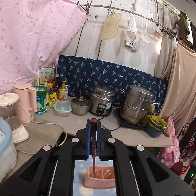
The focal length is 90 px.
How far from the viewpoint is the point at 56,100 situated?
81.0 centimetres

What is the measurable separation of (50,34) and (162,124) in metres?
1.31

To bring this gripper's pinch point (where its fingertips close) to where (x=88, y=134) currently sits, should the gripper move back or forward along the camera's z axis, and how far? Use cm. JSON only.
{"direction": "back", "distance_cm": 4.0}

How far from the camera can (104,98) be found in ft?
2.71

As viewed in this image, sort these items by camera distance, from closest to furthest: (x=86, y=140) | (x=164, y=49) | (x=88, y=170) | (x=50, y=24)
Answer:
(x=86, y=140) → (x=88, y=170) → (x=50, y=24) → (x=164, y=49)

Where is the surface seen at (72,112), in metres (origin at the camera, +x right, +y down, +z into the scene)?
(-0.238, 0.133, 0.833)

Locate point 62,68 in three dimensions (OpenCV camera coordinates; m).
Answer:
(-0.431, -0.361, 1.038)

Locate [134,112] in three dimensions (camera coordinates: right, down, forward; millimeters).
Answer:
(318, 124, 751)

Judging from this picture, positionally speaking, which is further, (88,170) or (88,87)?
(88,87)

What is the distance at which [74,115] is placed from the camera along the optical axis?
2.620 feet

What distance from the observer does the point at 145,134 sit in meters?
0.75

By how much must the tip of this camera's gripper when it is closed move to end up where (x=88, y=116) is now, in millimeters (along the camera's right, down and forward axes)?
(-83, 136, 705)

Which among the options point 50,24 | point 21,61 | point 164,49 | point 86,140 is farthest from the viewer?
point 164,49

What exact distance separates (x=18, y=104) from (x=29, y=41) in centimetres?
44.2

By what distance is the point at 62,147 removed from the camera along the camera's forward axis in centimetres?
6.4

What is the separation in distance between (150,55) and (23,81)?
57.20 inches

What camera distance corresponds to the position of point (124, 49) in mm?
1029

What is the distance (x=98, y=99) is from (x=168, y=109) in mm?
955

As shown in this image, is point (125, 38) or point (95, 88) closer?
point (95, 88)

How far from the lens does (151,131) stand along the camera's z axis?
2.346 feet

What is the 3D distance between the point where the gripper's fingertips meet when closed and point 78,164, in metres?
0.43

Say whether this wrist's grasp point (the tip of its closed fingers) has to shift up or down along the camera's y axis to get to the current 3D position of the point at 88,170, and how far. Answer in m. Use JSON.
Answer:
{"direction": "down", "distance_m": 0.235}

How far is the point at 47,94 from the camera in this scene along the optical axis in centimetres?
79.4

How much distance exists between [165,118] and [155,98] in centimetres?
32.8

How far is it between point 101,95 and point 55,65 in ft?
2.29

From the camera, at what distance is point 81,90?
114.1cm

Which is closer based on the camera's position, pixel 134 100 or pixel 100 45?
pixel 134 100
